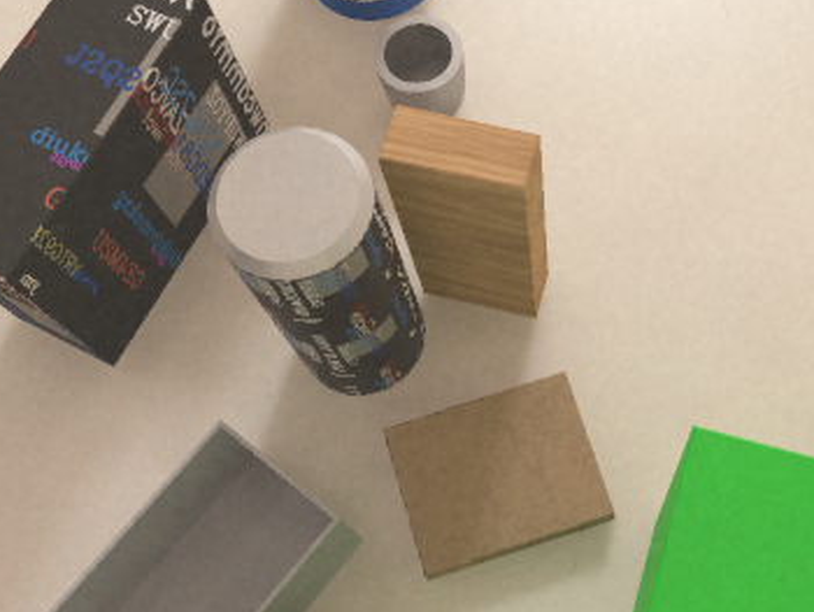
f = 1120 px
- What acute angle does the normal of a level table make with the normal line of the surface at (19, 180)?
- 0°
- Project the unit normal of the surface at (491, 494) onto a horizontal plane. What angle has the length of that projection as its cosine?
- 90°
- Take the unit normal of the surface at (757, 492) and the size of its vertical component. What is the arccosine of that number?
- 0°
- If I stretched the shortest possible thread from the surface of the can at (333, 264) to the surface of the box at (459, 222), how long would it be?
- 5 mm
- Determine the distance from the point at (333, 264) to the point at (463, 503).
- 132 mm
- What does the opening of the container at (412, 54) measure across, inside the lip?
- 30 mm
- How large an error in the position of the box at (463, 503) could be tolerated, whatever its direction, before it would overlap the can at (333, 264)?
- 18 mm
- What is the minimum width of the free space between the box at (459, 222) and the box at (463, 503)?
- 29 mm
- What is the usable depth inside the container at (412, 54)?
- 24 mm
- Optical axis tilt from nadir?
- 23°
